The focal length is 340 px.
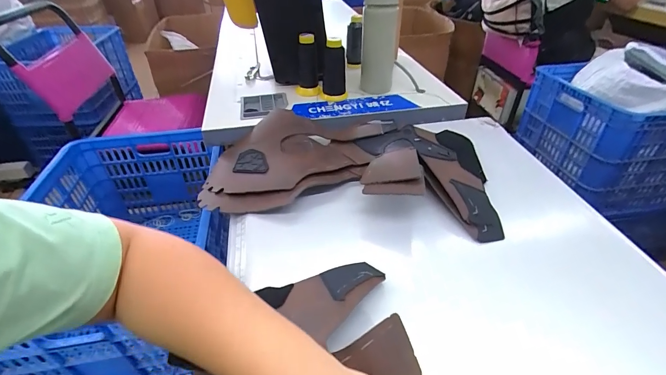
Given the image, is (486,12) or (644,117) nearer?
(644,117)

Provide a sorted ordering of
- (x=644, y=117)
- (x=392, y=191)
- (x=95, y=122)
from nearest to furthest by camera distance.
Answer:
(x=392, y=191)
(x=644, y=117)
(x=95, y=122)

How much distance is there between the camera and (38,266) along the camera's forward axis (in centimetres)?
22.3

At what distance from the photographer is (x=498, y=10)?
4.728ft

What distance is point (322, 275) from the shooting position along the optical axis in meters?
0.39

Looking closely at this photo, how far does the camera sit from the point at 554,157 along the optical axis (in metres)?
1.09

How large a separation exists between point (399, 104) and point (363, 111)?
8.1 cm

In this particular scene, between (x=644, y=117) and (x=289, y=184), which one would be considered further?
(x=644, y=117)

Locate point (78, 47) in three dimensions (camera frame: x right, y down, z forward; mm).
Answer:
(-796, -437, 1057)

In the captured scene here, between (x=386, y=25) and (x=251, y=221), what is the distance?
0.49 metres

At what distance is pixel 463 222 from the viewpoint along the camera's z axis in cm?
44.8

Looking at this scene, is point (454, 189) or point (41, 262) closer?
point (41, 262)

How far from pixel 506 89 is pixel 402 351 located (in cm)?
151.5

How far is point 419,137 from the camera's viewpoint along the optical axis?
58.1 cm

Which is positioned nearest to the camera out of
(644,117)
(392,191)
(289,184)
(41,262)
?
(41,262)

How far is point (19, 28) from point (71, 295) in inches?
73.73

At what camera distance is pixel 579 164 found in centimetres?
100.5

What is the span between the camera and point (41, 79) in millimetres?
936

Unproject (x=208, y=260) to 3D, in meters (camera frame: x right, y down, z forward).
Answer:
(-0.110, 0.064, 0.300)

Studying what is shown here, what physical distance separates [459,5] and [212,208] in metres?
2.42

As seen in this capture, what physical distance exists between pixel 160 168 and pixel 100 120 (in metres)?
0.75

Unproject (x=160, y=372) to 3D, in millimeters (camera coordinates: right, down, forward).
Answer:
(-335, 357, 655)

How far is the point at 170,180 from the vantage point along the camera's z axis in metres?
1.00
